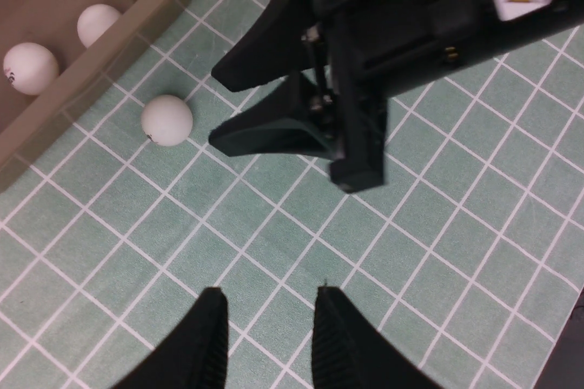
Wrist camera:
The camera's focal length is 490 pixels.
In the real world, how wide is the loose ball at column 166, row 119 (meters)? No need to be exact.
0.04

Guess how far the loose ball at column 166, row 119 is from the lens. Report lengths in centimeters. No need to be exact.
37

